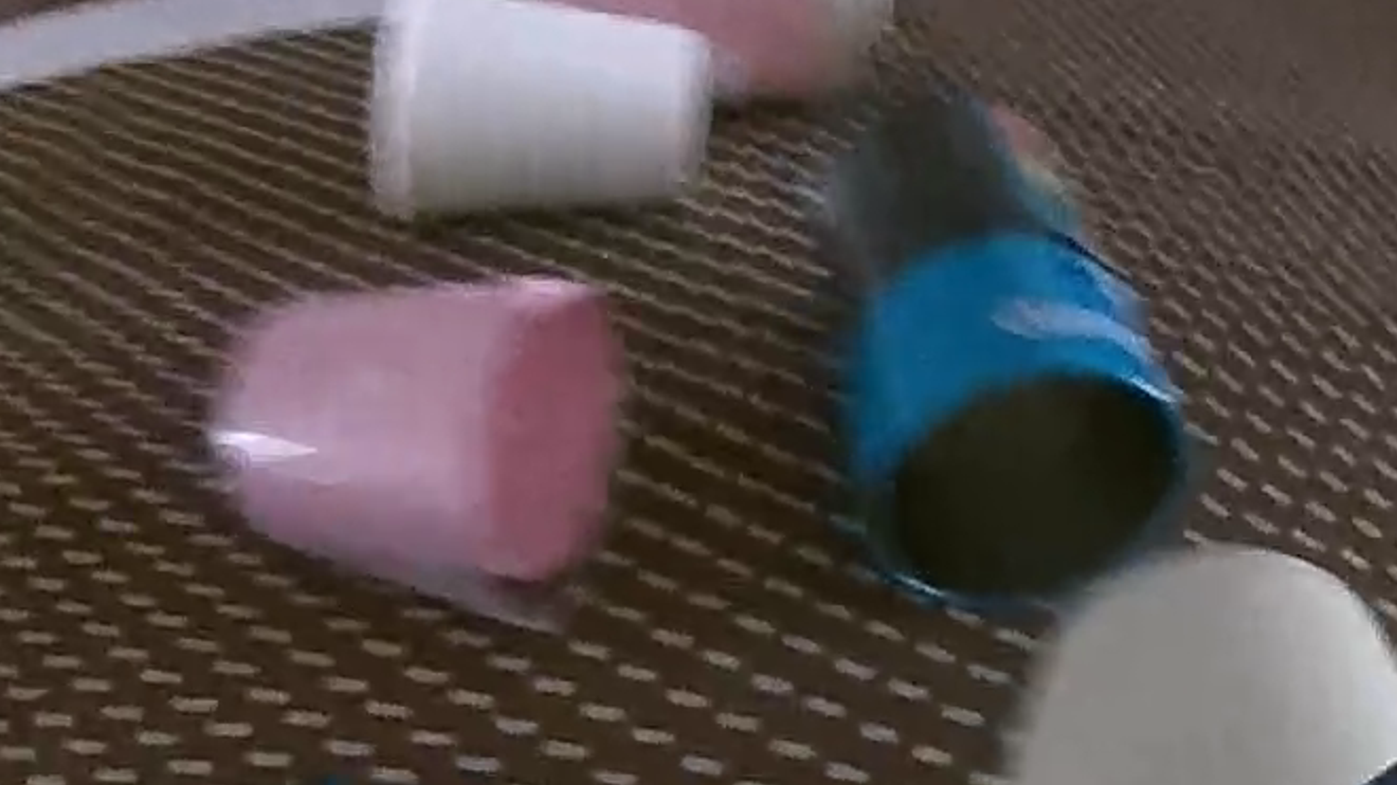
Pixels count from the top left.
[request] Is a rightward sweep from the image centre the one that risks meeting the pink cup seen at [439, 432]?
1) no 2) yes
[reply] 1) no
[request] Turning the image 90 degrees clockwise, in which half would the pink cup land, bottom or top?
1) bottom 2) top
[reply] 2) top
